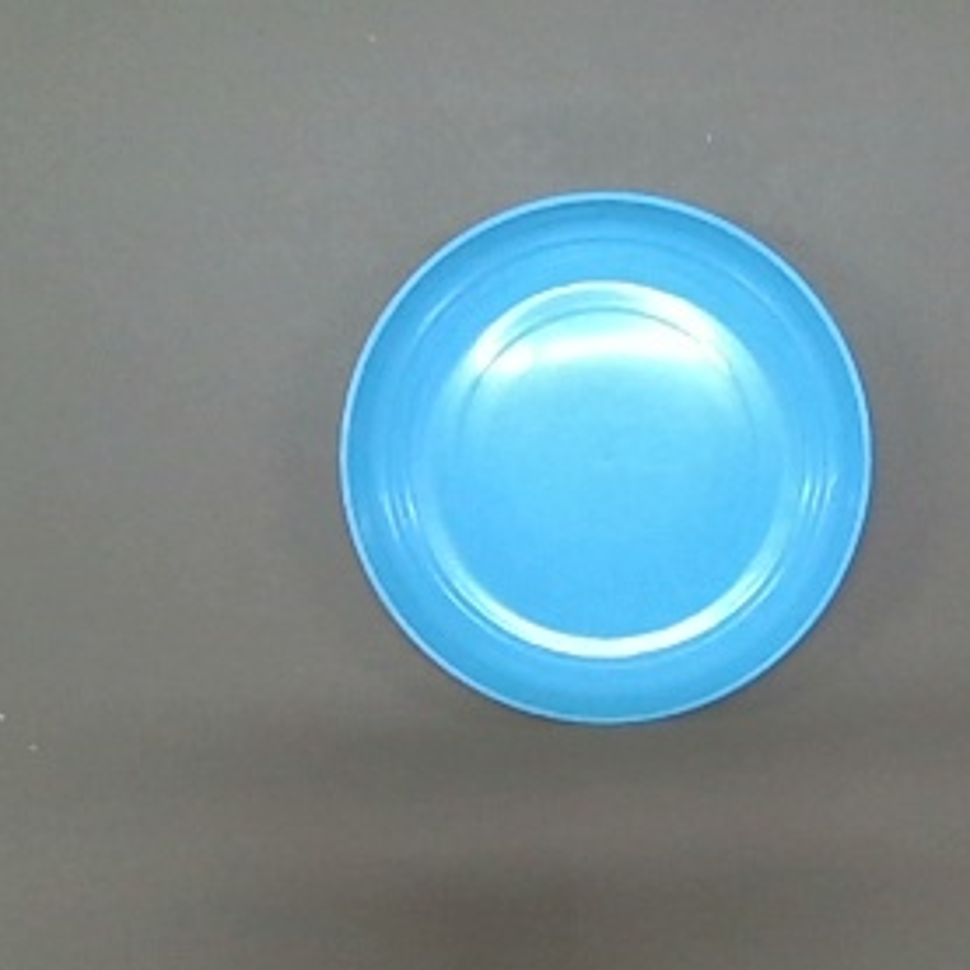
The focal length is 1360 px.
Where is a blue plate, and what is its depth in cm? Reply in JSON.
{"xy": [607, 414], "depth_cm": 52.0}
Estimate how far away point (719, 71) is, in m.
0.513
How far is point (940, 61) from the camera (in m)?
0.513
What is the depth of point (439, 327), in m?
0.512
